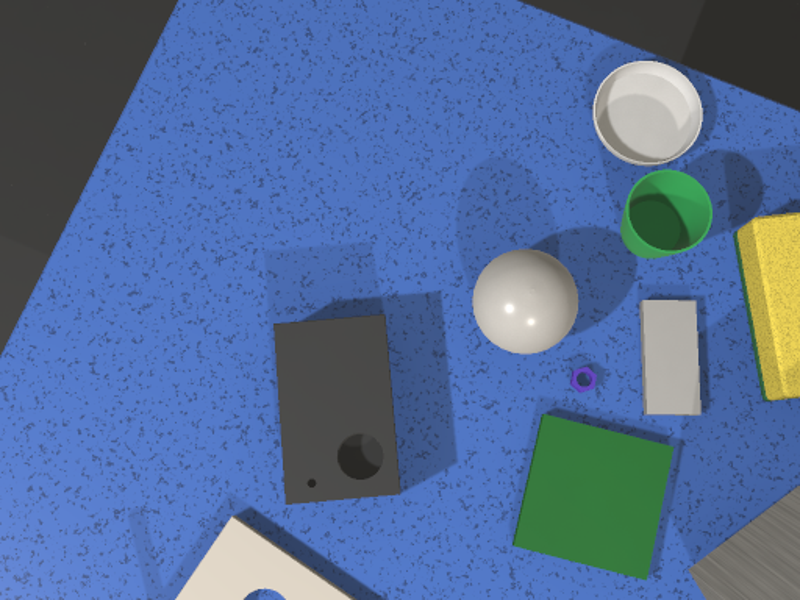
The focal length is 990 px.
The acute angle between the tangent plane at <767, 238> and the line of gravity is 88°.
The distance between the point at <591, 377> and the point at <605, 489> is 62 mm.
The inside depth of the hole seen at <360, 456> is 13 mm.
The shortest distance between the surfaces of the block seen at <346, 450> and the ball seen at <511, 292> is 48 mm.
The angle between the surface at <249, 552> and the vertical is 90°.
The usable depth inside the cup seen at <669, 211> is 37 mm.
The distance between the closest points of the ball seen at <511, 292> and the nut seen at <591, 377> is 23 mm.
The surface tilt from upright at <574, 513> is 90°.
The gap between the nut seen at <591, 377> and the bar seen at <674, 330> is 27 mm.
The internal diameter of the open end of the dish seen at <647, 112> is 61 mm.
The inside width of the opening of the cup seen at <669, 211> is 44 mm.
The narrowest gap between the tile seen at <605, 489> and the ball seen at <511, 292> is 35 mm.
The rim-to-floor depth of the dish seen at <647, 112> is 10 mm.
